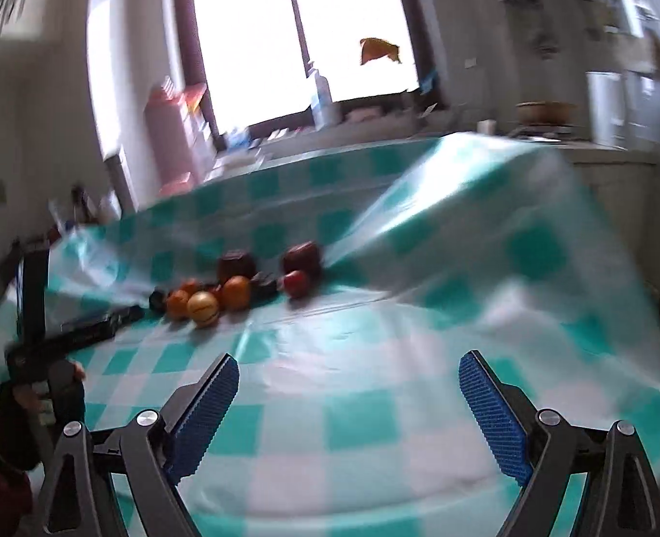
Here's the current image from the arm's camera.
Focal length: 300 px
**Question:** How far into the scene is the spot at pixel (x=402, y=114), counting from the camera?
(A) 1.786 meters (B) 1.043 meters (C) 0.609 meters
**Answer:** (B) 1.043 meters

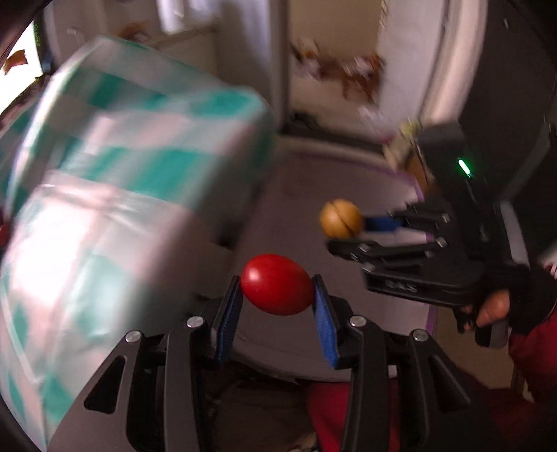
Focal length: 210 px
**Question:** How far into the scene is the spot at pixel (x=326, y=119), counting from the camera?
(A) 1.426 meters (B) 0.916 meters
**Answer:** (A) 1.426 meters

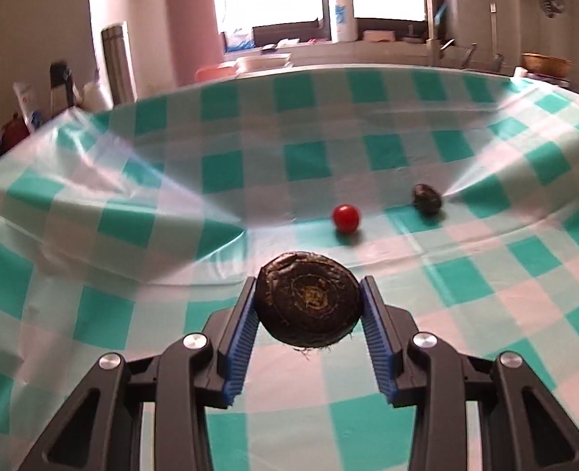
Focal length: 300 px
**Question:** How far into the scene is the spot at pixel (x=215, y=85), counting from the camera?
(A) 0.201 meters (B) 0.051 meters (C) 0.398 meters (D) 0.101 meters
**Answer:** (C) 0.398 meters

